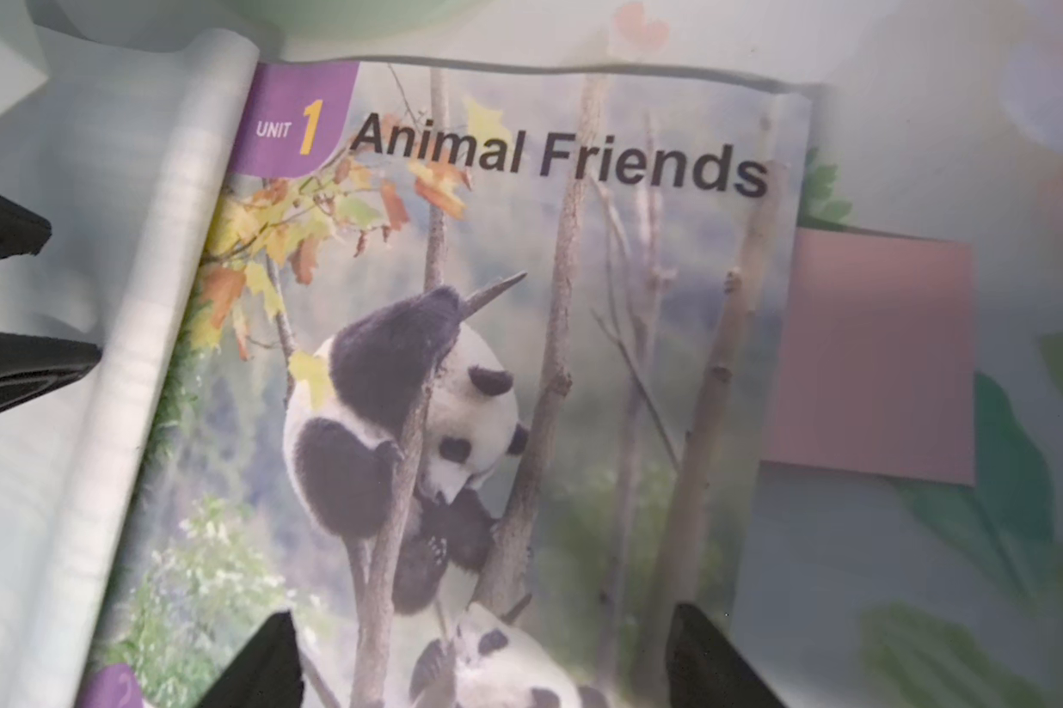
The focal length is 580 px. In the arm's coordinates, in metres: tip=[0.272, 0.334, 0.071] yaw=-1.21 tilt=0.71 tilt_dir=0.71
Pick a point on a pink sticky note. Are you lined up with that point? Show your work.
Pink sticky note: at (875, 383)
Going straight down, the gripper lands at: (522, 554)
Error right in the image ≈ 0.082 m
Error up in the image ≈ 0.039 m
Image right, in the arm's axes = (cos(yaw), sin(yaw)) = (cos(-1.21), sin(-1.21)) = (0.353, -0.936)
Image up, in the arm's axes = (-sin(yaw), cos(yaw)) = (0.936, 0.353)
Move = error right · image right + error up · image up = 0.082 · (0.353, -0.936) + 0.039 · (0.936, 0.353) = (0.065, -0.063) m
Target = tip + move = (0.272, 0.334) + (0.065, -0.063) = (0.337, 0.271) m
Distance to move = √(0.065² + (-0.063)²) = 0.091 m
Lined up (within 0.02 m)? 0.091 ≥ 0.02, so no
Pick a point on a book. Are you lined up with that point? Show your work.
Book: at (451, 459)
Going straight down, the gripper lands at: (522, 554)
Error right in the image ≈ -0.018 m
Error up in the image ≈ 0.022 m
Image right, in the arm's axes = (cos(yaw), sin(yaw)) = (cos(-1.21), sin(-1.21)) = (0.353, -0.936)
Image up, in the arm's axes = (-sin(yaw), cos(yaw)) = (0.936, 0.353)
Move = error right · image right + error up · image up = -0.018 · (0.353, -0.936) + 0.022 · (0.936, 0.353) = (0.014, 0.025) m
Target = tip + move = (0.272, 0.334) + (0.014, 0.025) = (0.286, 0.359) m
Distance to move = √(0.014² + 0.025²) = 0.029 m
Lined up (within 0.02 m)? 0.029 ≥ 0.02, so no
